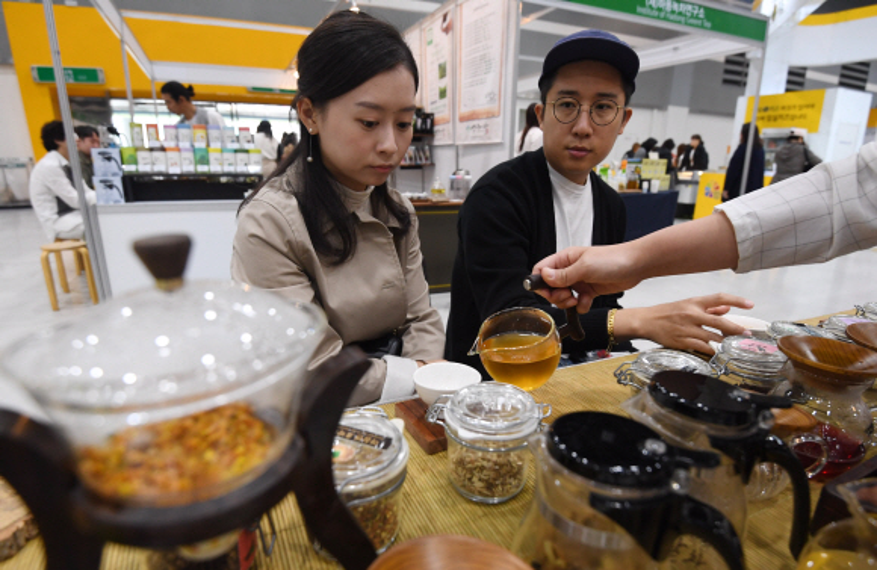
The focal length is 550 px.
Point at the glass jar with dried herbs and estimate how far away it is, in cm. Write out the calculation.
Position in the image: (371, 472)
Endpoints: (365, 408), (378, 552)
Apparent size = √((378 − 365)² + (552 − 408)²) = 145 px
Real size ≈ 11.6 cm
Distance from the camera = focal length × real size / apparent size = 550 × 11.6 / 145 = 44.0 cm
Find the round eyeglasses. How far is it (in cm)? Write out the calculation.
Position in the image: (594, 111)
Endpoints: (549, 103), (625, 108)
Apparent size = √((625 − 549)² + (108 − 103)²) = 76 px
Real size ≈ 13.3 cm
Distance from the camera = focal length × real size / apparent size = 550 × 13.3 / 76 = 96.2 cm
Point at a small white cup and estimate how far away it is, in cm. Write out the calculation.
Position in the image: (443, 380)
Endpoints: (415, 386), (478, 372)
Apparent size = √((478 − 415)² + (386 − 372)²) = 65 px
Real size ≈ 7.5 cm
Distance from the camera = focal length × real size / apparent size = 550 × 7.5 / 65 = 63.5 cm
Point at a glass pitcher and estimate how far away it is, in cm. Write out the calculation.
Position in the image: (616, 499)
Endpoints: (537, 487), (731, 523)
Apparent size = √((731 − 537)² + (523 − 487)²) = 197 px
Real size ≈ 12.4 cm
Distance from the camera = focal length × real size / apparent size = 550 × 12.4 / 197 = 34.6 cm
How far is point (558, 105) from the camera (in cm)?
97.1
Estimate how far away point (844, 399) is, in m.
0.53
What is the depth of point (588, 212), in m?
1.13
